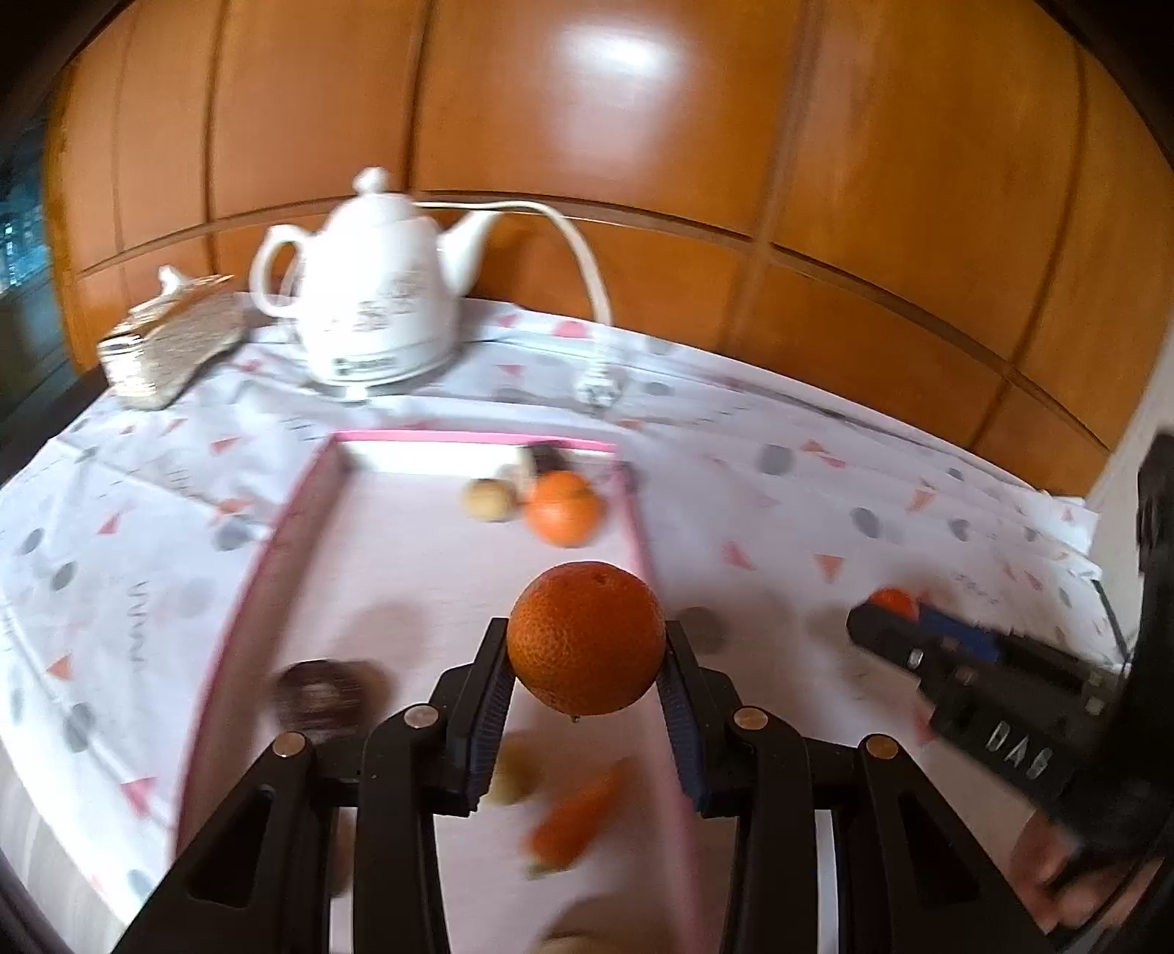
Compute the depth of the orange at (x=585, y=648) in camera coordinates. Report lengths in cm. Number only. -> 9.4
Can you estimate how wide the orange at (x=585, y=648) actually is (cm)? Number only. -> 3.7
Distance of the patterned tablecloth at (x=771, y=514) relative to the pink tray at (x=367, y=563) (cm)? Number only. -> 26.5
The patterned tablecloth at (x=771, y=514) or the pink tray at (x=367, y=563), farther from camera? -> patterned tablecloth
